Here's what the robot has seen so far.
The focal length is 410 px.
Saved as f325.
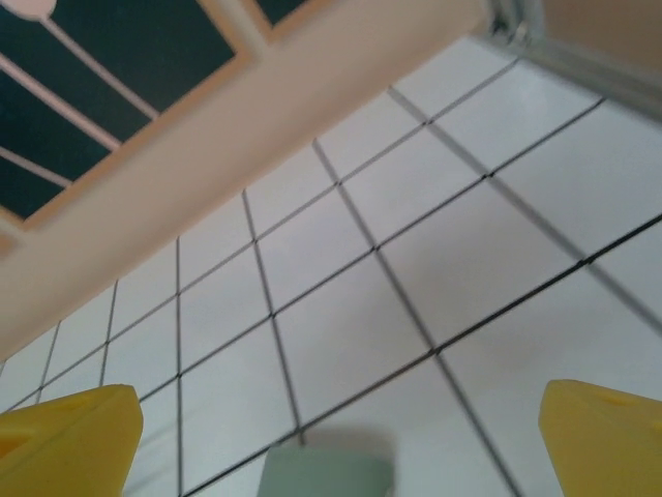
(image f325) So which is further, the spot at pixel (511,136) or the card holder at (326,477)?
spot at pixel (511,136)
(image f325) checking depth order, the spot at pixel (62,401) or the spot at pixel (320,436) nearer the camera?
spot at pixel (62,401)
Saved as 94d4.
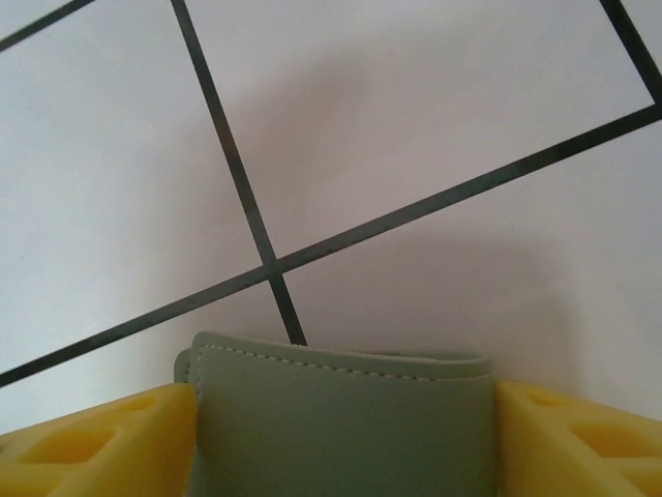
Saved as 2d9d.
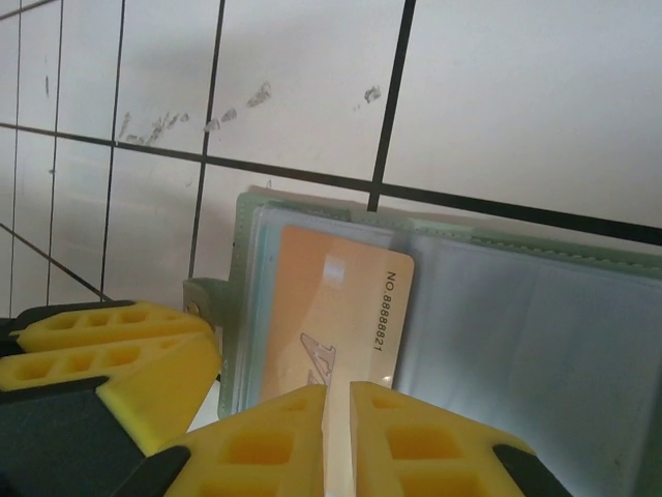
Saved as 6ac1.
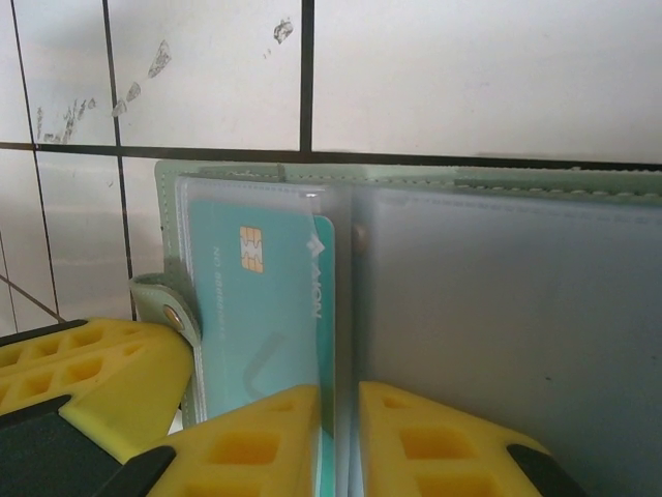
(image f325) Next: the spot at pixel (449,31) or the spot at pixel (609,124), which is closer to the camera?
spot at pixel (609,124)
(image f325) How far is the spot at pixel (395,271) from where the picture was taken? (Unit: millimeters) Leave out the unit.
298
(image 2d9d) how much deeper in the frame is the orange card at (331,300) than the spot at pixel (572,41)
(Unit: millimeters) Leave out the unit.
38
